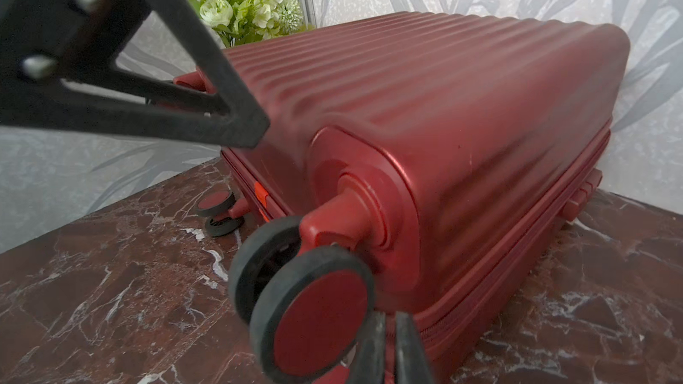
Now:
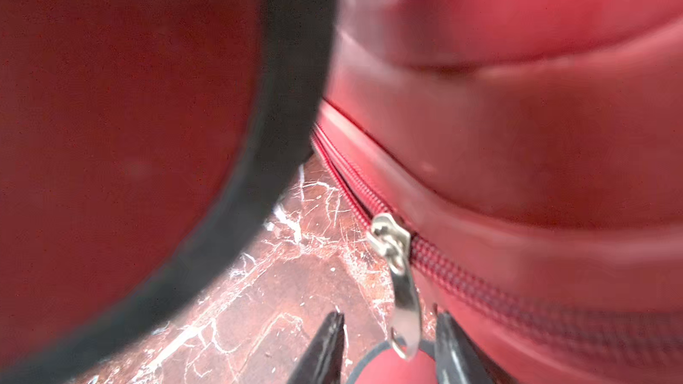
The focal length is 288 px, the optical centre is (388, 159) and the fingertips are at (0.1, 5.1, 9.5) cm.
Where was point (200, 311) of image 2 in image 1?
[155, 360]
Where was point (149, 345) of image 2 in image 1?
out of view
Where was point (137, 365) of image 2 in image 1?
out of view
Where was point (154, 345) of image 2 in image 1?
out of view
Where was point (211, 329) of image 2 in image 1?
[172, 372]
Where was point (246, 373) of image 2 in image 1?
out of view
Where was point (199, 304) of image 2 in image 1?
[153, 354]
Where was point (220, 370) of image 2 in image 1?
out of view
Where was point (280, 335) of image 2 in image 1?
[238, 368]
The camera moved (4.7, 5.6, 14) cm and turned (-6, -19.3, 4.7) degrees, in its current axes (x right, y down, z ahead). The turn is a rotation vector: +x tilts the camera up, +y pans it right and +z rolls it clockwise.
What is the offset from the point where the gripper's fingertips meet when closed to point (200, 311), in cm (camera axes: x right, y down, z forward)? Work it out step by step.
Match in image 1: (155, 360)
Lens distortion: small
Corrected for the turn = (155, 360) rotated by (6, 19.3, -4.7) degrees = (305, 301)
Parallax in x = 305 - 200 = 105 px
Pixels from centre = 305 - 388 = -83 px
Depth = (focal length * move right - pixels from centre * move ahead) / parallax = (288 * 4.7 - (-83) * 14) / 105 = (1353.6 - (-1162)) / 105 = 2515.6 / 105 = 24.0 cm
Right of the camera ~ -15.7 cm
Down from the camera ~ 11.8 cm
From the fingertips = (right, down, depth) - fingertips = (-15.7, 11.8, 24.0) - (0.1, 5.1, 9.5) = (-15.8, 6.7, 14.5) cm
Would closing now pinch that exact spot? no
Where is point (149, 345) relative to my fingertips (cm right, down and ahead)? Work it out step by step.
Match in image 1: out of view, so can't triangulate
Depth ~ 23.6 cm
Right of the camera ~ -19.6 cm
Down from the camera ~ 14.3 cm
From the fingertips = (right, down, depth) - fingertips = (-19.6, 14.3, 23.6) - (0.1, 5.1, 9.5) = (-19.7, 9.2, 14.1) cm
Would closing now pinch that exact spot? no
